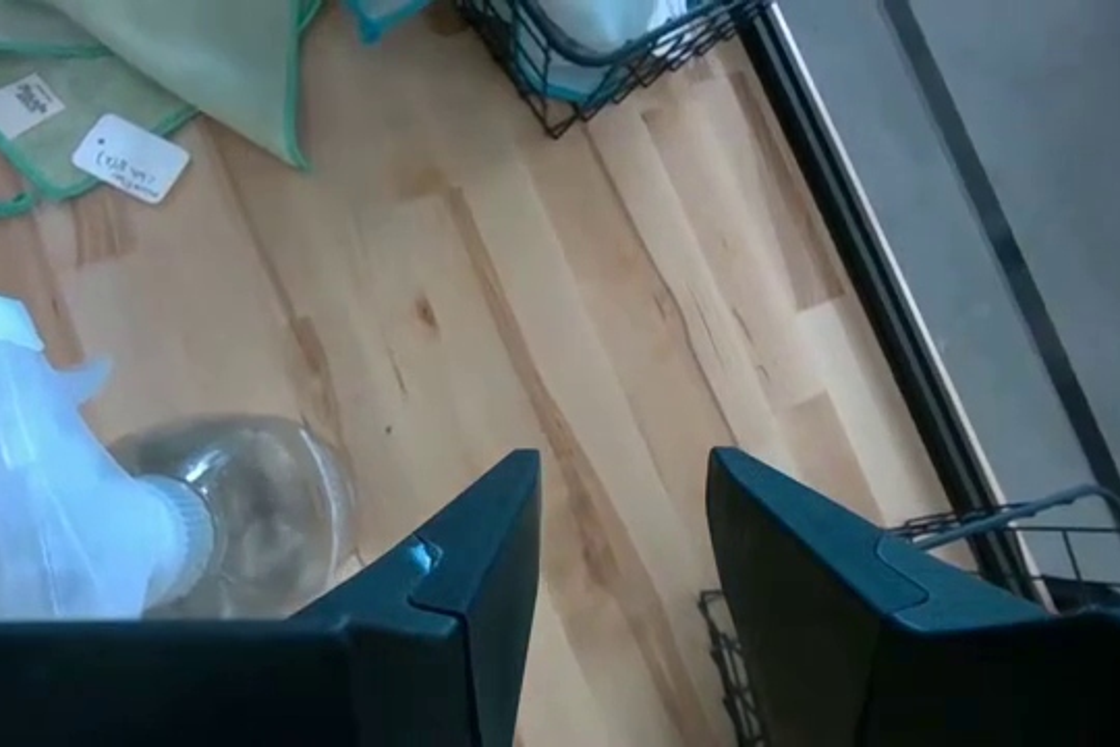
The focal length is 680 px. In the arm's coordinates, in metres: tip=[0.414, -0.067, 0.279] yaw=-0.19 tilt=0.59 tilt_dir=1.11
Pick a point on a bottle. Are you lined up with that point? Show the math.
Bottle: pixel (86, 499)
Spot straight below the gripper: (509, 504)
Error right in the image ≈ -0.100 m
Error up in the image ≈ -0.003 m
Image right, in the arm's axes = (cos(yaw), sin(yaw)) = (cos(-0.19), sin(-0.19)) = (0.982, -0.189)
Image up, in the arm's axes = (-sin(yaw), cos(yaw)) = (0.189, 0.982)
Move = error right · image right + error up · image up = -0.100 · (0.982, -0.189) + (-0.003) · (0.189, 0.982) = (-0.099, 0.016) m
Goal = tip + move = (0.414, -0.067) + (-0.099, 0.016) = (0.315, -0.051) m
Distance to move = √((-0.099)² + 0.016²) = 0.100 m
Lined up (within 0.02 m)? 0.100 ≥ 0.02, so no
